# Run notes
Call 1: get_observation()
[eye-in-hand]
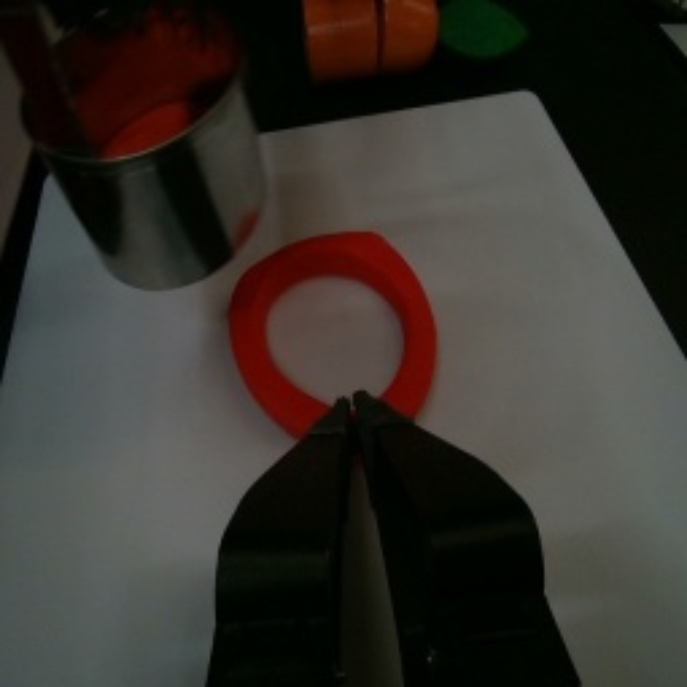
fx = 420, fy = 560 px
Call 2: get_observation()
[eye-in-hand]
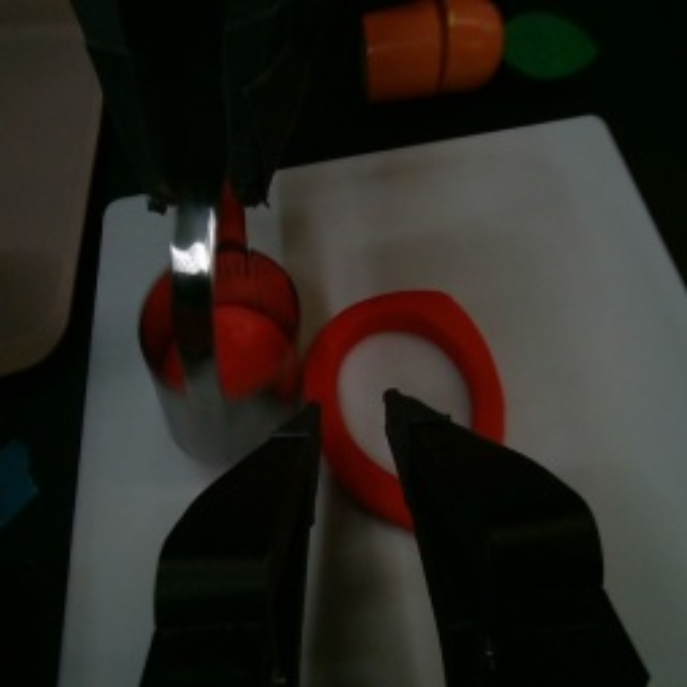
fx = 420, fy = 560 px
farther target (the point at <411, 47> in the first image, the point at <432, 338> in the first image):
The point at <411, 47> in the first image
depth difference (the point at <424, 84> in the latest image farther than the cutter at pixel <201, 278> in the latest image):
4.8 in
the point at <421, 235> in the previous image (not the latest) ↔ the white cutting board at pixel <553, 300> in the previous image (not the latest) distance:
2.4 in
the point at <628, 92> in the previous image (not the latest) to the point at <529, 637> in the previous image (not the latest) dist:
10.3 in
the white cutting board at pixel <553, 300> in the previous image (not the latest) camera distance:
7.0 in
